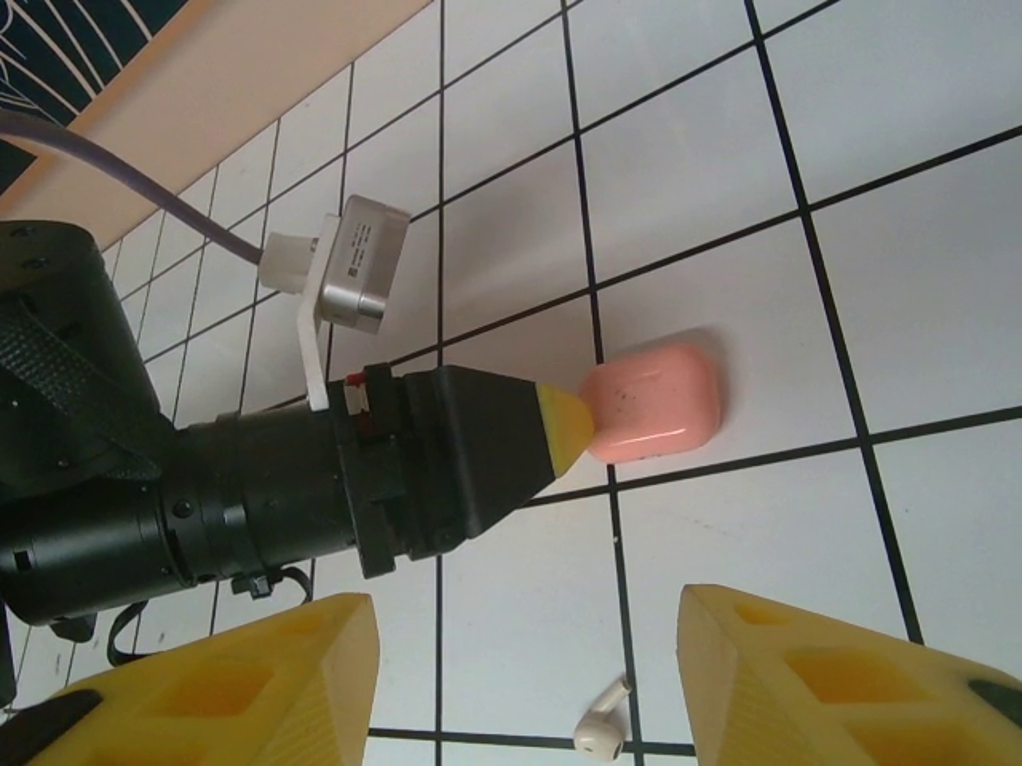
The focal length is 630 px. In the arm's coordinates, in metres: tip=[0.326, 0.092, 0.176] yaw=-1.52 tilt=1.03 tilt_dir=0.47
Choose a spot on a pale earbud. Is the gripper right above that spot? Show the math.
Pale earbud: at (598, 738)
Spot straight below the gripper: (798, 651)
Offset right in the image ≈ -0.077 m
Offset up in the image ≈ -0.028 m
Image right, in the arm's axes = (cos(yaw), sin(yaw)) = (cos(-1.52), sin(-1.52)) = (0.051, -0.999)
Image up, in the arm's axes = (-sin(yaw), cos(yaw)) = (0.999, 0.051)
Move = offset right × image right + offset up × image up = -0.077 × (0.051, -0.999) + (-0.028) × (0.999, 0.051) = (-0.032, 0.075) m
New position = tip + move = (0.326, 0.092) + (-0.032, 0.075) = (0.294, 0.167) m
Distance to move = √((-0.032)² + 0.075²) = 0.082 m
Lined up (within 0.02 m)? 0.082 ≥ 0.02, so no
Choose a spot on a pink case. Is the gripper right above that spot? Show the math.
Pink case: at (655, 399)
Spot straight below the gripper: (798, 651)
Offset right in the image ≈ -0.030 m
Offset up in the image ≈ 0.095 m
Image right, in the arm's axes = (cos(yaw), sin(yaw)) = (cos(-1.52), sin(-1.52)) = (0.051, -0.999)
Image up, in the arm's axes = (-sin(yaw), cos(yaw)) = (0.999, 0.051)
Move = offset right × image right + offset up × image up = -0.030 × (0.051, -0.999) + 0.095 × (0.999, 0.051) = (0.093, 0.035) m
New position = tip + move = (0.326, 0.092) + (0.093, 0.035) = (0.419, 0.127) m
Distance to move = √(0.093² + 0.035²) = 0.099 m
Lined up (within 0.02 m)? 0.099 ≥ 0.02, so no
